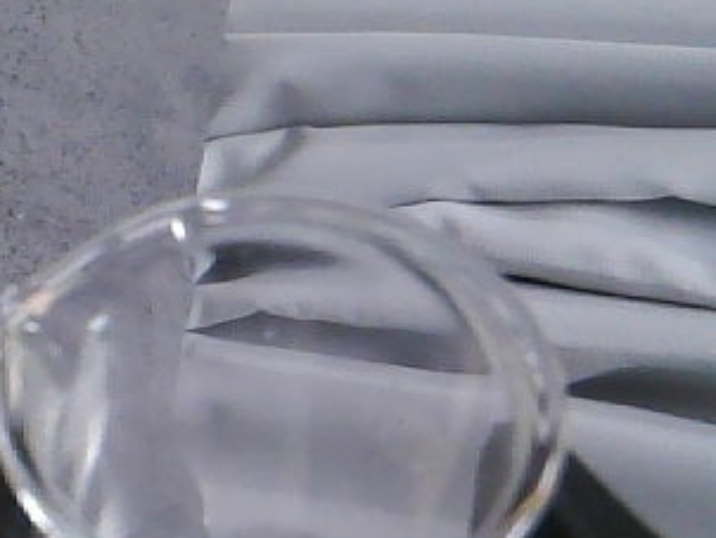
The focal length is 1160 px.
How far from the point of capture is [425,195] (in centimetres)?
61.4

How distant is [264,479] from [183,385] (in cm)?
2.7

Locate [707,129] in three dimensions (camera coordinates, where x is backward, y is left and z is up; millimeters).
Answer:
(-614, -181, 73)

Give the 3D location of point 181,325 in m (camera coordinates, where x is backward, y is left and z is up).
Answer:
(-0.123, 0.019, -0.006)

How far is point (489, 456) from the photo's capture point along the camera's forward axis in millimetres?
109

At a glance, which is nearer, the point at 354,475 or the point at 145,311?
the point at 145,311

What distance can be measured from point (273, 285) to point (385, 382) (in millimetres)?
17

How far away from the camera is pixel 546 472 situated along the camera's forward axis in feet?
0.342

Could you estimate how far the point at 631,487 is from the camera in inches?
23.41

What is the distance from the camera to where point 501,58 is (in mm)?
621

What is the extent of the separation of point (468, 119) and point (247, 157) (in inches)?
5.02

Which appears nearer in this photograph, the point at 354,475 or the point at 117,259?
the point at 117,259

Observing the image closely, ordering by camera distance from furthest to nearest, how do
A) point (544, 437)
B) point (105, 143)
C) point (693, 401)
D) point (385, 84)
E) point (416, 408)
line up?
point (385, 84) → point (693, 401) → point (105, 143) → point (416, 408) → point (544, 437)

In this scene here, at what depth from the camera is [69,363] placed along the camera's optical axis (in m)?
0.108

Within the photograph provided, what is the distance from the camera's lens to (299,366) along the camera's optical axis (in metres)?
0.149

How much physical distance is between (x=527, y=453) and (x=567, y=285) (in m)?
0.504

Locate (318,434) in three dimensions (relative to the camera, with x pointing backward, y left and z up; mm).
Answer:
(-147, 5, -21)

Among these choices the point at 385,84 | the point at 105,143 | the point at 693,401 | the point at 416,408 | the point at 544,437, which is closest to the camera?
the point at 544,437

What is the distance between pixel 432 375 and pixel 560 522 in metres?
0.025

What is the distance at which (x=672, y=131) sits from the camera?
0.609m

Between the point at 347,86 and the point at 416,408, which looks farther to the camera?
the point at 347,86

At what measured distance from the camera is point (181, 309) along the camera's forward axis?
12.1 cm
